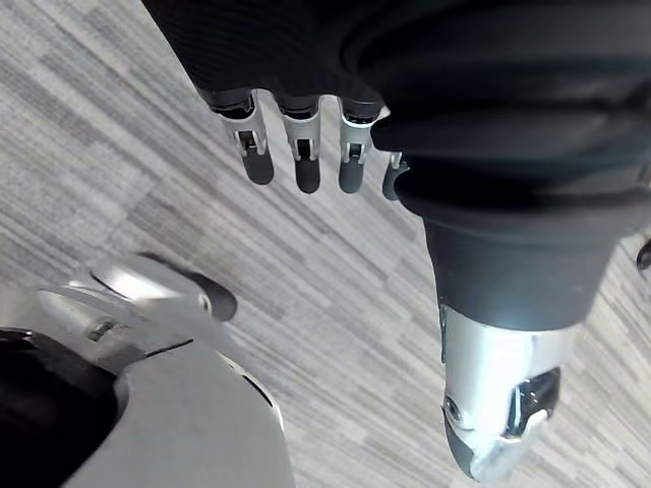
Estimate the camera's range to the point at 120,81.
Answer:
Looking through the camera, the point at 120,81 is about 44.0 centimeters away.
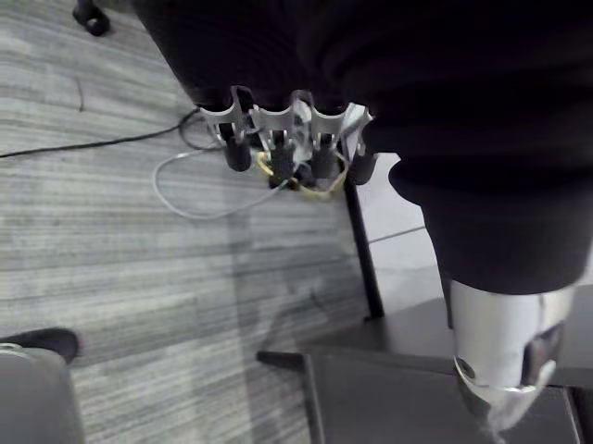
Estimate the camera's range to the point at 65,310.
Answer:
Looking through the camera, the point at 65,310 is about 47.2 centimeters away.
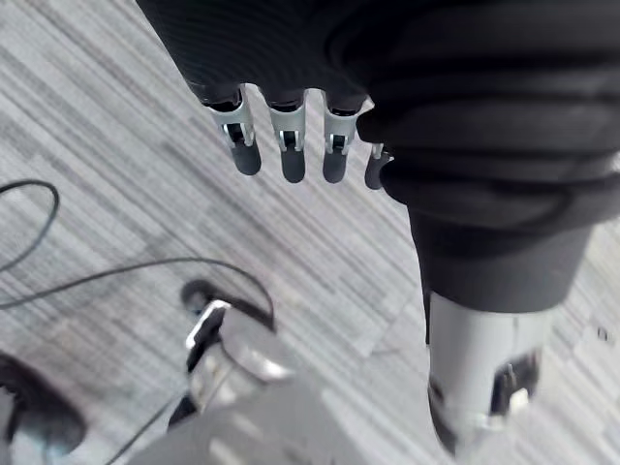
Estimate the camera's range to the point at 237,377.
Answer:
Looking through the camera, the point at 237,377 is about 29.6 centimeters away.
